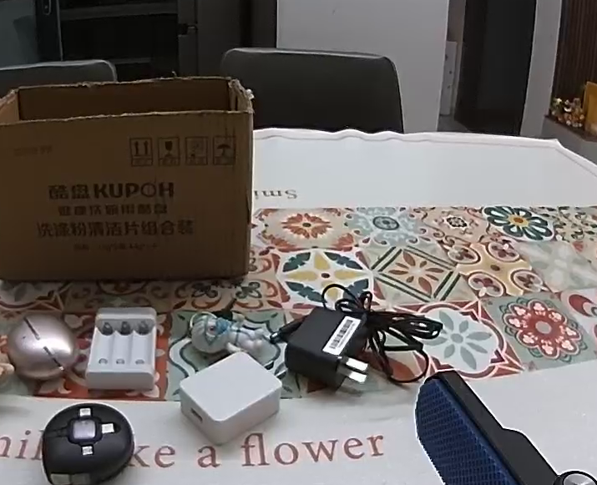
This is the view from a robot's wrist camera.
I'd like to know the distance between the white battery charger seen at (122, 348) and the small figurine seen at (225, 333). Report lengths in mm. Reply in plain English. Straight-line distance, the white battery charger seen at (122, 348) to the small figurine seen at (225, 333): 75 mm.
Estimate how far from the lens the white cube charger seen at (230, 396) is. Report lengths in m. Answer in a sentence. The distance between the lens and the white cube charger seen at (230, 396) is 0.300 m.
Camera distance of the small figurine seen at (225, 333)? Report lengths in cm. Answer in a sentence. The estimated depth of the small figurine seen at (225, 333) from the camera is 35.4 cm.
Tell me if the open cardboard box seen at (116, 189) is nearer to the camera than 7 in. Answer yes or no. No.
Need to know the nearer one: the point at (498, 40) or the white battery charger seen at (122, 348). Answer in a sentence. Checking the point at (498, 40) against the white battery charger seen at (122, 348), the one with less depth is the white battery charger seen at (122, 348).
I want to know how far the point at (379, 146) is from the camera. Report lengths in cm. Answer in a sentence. Relative to the camera, the point at (379, 146) sits at a depth of 79.6 cm.
